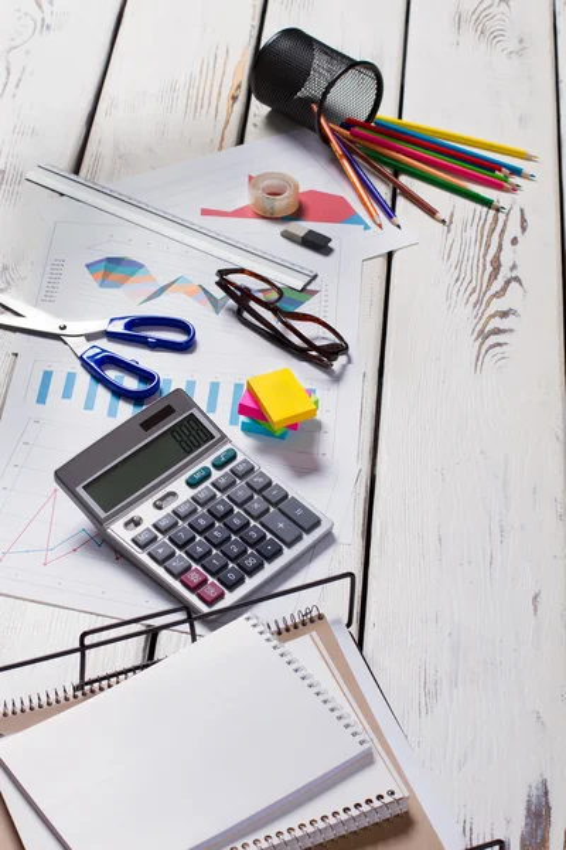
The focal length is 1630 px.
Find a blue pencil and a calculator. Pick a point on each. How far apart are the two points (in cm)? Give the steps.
Blue pencil: pixel (456, 149), depth ≈ 153.8 cm
Calculator: pixel (191, 503), depth ≈ 125.3 cm
Gap across the image ≈ 39.6 cm
Depth gap = 153.8 - 125.3 = 28.5 cm
Straight-line distance = sqrt(gap across the image^2 + depth gap^2) = sqrt(39.6^2 + 28.5^2) = 48.8 cm
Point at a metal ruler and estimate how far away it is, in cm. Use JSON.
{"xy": [173, 225], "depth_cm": 146.3}
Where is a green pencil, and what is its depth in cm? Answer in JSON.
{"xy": [433, 180], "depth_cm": 151.7}
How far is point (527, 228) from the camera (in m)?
1.490
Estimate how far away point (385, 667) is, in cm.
120.9
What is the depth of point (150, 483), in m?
1.262
